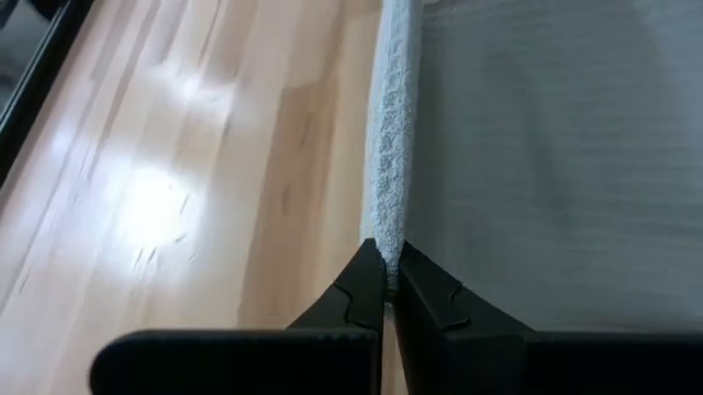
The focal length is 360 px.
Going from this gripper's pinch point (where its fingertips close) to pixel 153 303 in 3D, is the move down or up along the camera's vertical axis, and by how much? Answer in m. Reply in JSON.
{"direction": "down", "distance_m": 0.042}

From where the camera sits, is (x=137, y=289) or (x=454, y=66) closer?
(x=454, y=66)

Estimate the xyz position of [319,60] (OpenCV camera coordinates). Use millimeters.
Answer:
(-23, -92, 231)

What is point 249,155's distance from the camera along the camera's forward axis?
0.734 ft

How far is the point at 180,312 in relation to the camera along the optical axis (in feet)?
0.65

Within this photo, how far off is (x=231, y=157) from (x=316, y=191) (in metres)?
0.07

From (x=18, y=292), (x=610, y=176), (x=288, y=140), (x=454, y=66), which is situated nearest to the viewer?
(x=610, y=176)

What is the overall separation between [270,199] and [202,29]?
0.20m

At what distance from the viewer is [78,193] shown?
287mm

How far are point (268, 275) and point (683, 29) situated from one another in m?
0.21

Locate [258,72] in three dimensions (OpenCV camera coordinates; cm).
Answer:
(-6.7, -9.1, 25.1)

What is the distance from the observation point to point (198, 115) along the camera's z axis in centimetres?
26.1

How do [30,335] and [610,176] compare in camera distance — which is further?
[30,335]

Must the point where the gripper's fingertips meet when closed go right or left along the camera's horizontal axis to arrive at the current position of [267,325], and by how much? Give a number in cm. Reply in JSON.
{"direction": "left", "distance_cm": 5.3}

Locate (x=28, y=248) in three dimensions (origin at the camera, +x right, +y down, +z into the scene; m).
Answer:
(-0.265, 0.038, 0.286)

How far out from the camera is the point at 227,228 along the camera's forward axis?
0.683 feet

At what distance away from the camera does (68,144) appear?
32.3 cm

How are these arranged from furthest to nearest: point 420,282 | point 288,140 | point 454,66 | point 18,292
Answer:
1. point 18,292
2. point 288,140
3. point 454,66
4. point 420,282

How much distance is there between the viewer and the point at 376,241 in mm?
101

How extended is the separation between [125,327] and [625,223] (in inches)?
10.22

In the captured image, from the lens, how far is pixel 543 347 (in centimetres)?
3.5

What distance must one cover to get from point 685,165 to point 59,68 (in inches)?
21.37

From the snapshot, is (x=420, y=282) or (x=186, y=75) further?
(x=186, y=75)

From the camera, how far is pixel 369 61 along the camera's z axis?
0.21 metres

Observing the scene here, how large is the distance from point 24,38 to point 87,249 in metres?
0.35

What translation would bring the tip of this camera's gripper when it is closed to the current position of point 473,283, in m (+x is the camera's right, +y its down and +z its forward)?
(0.037, 0.013, 0.029)

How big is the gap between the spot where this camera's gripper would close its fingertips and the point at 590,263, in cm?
7.7
